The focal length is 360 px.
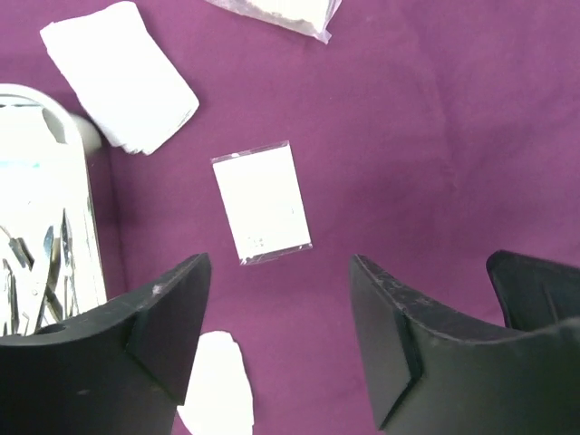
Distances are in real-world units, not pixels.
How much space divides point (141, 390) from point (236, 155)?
158 mm

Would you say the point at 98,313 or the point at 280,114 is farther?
the point at 280,114

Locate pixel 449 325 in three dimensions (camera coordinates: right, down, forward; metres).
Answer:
(0.033, 0.022, 0.074)

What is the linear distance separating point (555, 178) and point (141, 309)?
272 millimetres

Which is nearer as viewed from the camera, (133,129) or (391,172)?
(133,129)

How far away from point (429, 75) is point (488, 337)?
7.78 inches

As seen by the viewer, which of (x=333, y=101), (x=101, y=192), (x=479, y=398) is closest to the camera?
(x=479, y=398)

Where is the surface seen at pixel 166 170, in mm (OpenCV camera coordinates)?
(-78, -32, 218)

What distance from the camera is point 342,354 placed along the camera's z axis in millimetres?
259

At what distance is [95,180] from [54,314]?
0.101 m

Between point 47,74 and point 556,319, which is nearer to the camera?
point 556,319

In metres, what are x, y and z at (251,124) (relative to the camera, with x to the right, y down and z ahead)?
(-0.025, -0.060, 0.216)

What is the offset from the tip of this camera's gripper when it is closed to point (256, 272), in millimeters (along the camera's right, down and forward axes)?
(-18, 17, 90)

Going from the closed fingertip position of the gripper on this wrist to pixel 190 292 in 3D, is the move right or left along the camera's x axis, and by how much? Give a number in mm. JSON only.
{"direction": "left", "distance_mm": 30}

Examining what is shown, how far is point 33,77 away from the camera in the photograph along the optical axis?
19.9 cm

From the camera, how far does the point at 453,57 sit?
216mm

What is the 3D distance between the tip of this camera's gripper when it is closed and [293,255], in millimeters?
89

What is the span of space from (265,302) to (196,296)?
0.387 ft

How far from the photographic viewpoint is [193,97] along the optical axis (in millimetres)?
197

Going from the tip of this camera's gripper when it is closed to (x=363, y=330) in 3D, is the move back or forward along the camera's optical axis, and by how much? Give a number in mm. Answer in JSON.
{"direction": "back", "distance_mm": 26}

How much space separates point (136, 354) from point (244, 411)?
7.96 inches

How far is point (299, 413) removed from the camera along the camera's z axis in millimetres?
265

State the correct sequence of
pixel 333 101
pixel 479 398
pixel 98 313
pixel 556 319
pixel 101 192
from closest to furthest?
pixel 479 398, pixel 98 313, pixel 556 319, pixel 101 192, pixel 333 101

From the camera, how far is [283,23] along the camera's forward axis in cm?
19.2

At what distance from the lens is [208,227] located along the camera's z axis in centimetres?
22.9

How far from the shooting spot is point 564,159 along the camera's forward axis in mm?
238

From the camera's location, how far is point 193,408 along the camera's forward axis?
0.247 metres
